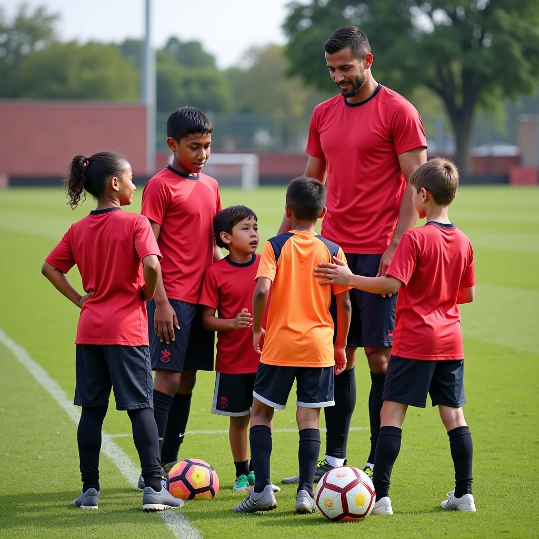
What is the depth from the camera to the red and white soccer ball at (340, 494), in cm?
795.7
